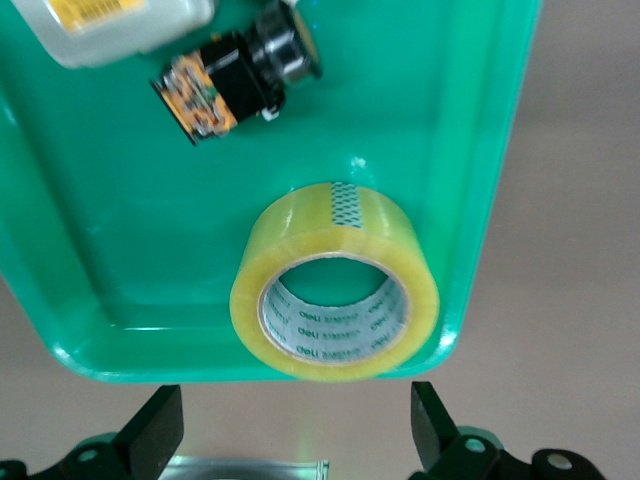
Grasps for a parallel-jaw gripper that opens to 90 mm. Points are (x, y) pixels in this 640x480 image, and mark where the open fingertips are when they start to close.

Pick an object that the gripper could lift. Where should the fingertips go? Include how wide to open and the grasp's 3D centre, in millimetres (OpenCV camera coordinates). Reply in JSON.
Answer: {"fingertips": [[222, 286], [293, 283]], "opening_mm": 43, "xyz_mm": [-39, 25, 234]}

